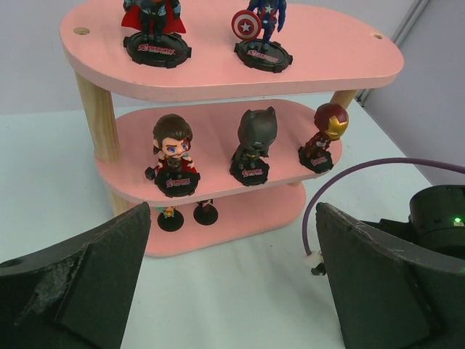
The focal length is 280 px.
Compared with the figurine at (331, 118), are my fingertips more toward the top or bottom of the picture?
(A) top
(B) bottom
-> B
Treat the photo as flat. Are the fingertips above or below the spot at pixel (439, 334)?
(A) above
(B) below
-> A
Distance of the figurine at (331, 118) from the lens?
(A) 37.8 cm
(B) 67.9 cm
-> A
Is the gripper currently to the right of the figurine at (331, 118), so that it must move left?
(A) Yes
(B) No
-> B
